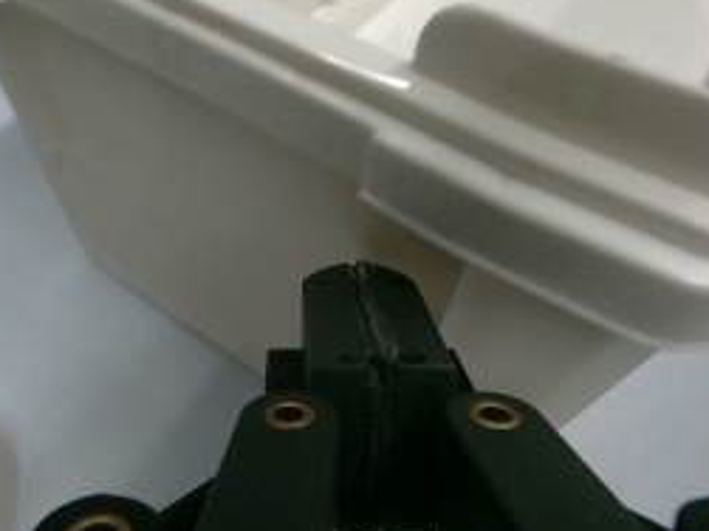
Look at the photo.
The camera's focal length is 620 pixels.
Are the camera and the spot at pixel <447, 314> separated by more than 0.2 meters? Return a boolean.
false
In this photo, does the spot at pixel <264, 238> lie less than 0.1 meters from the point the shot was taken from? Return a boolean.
false
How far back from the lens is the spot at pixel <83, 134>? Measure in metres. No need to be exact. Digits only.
0.16
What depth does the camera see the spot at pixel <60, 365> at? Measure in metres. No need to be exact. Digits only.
0.19
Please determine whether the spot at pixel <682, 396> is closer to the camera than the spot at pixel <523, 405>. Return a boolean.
false
